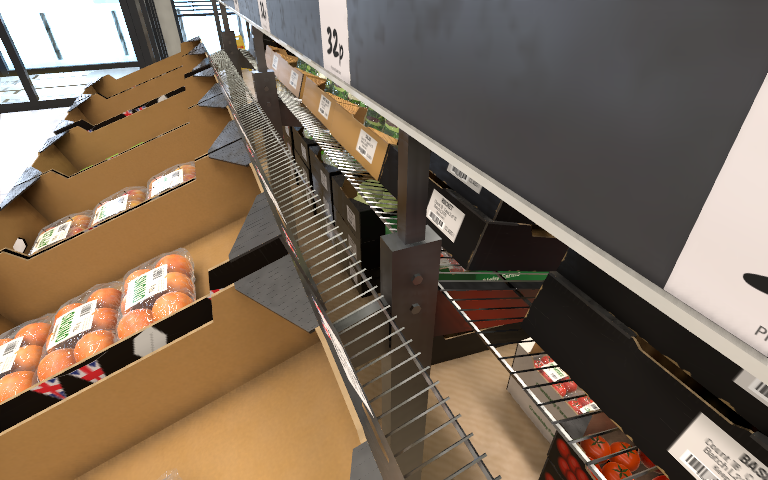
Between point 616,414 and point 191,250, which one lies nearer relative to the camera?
point 616,414

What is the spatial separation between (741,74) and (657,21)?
0.168ft

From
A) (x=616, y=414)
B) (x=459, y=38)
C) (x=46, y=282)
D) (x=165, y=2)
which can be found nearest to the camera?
(x=459, y=38)

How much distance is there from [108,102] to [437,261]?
1.87 m

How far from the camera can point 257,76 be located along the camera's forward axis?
1571mm

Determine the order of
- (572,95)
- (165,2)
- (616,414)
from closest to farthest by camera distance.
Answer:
(572,95) → (616,414) → (165,2)

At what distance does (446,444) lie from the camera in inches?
56.36

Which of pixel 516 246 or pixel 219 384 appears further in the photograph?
pixel 516 246

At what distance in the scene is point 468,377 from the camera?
1.67m

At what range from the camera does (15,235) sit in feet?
3.28

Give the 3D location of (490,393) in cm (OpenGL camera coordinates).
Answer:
(41.4, -59.6, -160.2)

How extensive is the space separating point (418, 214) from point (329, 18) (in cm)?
37.8

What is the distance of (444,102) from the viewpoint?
418mm

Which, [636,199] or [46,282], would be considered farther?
[46,282]

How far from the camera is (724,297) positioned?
8.34 inches

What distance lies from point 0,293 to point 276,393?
676 millimetres

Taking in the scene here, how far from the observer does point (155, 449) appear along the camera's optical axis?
1.809 feet

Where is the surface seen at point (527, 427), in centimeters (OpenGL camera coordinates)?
(51.6, -67.4, -148.3)

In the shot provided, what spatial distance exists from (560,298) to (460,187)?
30.5 centimetres

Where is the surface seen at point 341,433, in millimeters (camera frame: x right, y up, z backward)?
(-51, -231, -492)

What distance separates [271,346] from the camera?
57.4 centimetres

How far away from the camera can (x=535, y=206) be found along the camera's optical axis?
0.33m

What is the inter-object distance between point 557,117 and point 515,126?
0.04m
